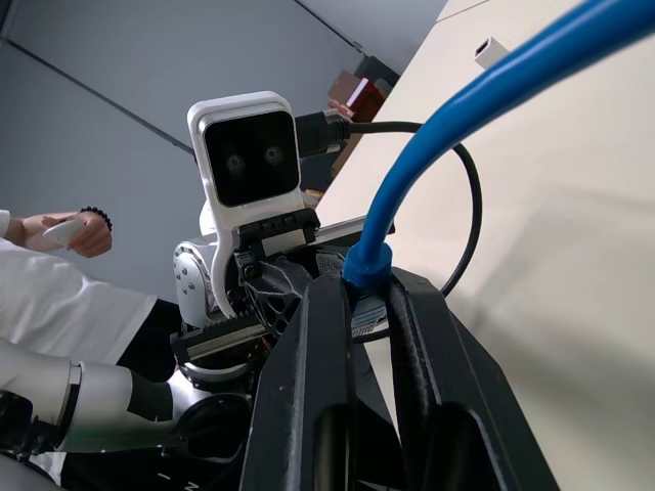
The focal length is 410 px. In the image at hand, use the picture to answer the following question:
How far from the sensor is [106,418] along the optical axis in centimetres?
28.4

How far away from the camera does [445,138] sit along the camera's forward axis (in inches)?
2.42

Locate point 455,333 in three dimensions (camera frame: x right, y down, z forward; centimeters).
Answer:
(2.3, 1.5, 6.9)

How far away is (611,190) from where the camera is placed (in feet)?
0.716

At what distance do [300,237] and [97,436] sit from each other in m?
0.226

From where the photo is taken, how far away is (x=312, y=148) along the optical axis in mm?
195

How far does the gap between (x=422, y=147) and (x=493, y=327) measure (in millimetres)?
211

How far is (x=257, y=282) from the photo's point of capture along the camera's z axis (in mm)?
168

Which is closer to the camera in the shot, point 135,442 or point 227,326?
point 227,326

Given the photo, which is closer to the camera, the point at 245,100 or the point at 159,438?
the point at 245,100

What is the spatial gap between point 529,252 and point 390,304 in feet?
0.651

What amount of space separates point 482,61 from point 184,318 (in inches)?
13.92

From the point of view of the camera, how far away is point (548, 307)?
21.9cm

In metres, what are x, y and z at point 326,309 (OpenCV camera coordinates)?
(0.001, 0.012, 0.075)

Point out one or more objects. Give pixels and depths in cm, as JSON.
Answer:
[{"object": "boot", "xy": [365, 268], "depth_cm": 8.8}]

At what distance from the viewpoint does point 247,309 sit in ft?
0.652

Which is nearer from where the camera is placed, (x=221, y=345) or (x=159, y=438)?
(x=221, y=345)

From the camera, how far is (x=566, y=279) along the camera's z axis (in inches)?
8.56
